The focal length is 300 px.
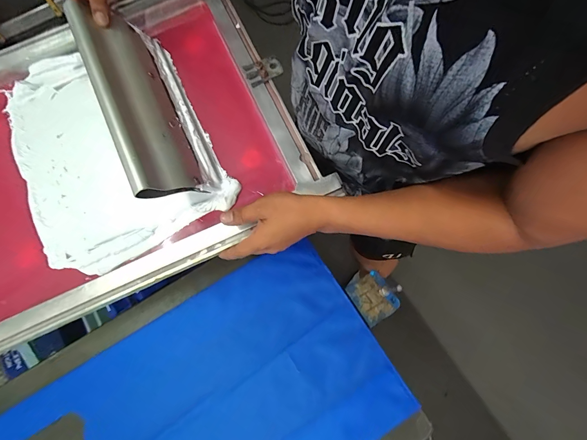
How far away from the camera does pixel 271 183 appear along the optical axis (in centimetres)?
47.7

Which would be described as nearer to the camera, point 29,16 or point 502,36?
point 502,36

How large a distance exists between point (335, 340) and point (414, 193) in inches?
10.48

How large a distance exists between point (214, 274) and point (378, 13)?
426mm

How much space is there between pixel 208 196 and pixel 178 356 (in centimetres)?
25.9

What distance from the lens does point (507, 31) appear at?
16.6 centimetres

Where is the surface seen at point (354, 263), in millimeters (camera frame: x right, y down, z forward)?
(243, 175, 1237)

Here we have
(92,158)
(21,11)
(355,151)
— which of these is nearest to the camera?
(355,151)

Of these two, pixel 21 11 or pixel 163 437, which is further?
pixel 21 11

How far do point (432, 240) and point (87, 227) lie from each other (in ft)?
1.612

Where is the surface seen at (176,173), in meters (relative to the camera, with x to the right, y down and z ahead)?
(-0.157, -0.063, 0.396)

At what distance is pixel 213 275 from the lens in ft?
1.676

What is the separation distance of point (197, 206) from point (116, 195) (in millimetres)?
136

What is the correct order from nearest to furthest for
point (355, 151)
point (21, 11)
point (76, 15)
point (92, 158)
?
point (355, 151)
point (76, 15)
point (92, 158)
point (21, 11)

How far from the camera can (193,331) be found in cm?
48.4

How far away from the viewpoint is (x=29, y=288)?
0.428m

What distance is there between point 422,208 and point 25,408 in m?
0.626

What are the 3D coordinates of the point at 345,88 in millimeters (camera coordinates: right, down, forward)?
(49, -124, 290)

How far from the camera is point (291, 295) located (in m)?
0.507

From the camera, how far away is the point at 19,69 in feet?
1.645

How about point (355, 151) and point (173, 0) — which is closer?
point (355, 151)

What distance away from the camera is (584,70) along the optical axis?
155mm

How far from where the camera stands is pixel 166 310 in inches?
19.28
